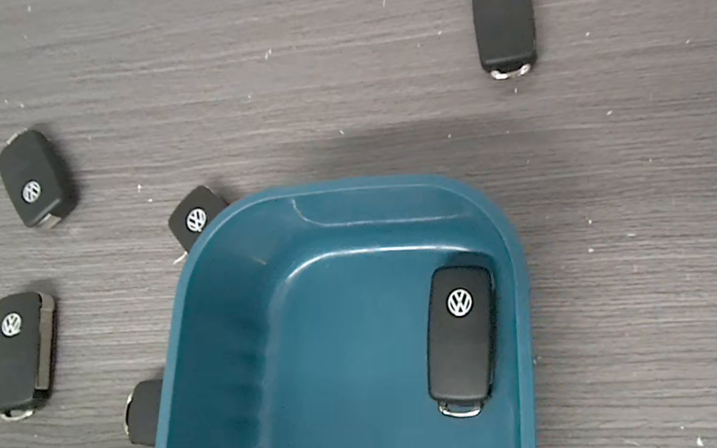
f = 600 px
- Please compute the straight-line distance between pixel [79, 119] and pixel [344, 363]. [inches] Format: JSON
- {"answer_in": 10.4}
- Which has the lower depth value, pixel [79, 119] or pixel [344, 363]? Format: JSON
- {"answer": "pixel [344, 363]"}
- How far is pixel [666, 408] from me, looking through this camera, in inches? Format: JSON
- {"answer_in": 10.3}
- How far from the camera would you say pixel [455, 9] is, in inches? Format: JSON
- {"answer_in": 14.3}
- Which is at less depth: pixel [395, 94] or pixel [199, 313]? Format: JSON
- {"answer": "pixel [199, 313]"}
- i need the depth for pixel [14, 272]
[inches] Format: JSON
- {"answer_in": 17.8}
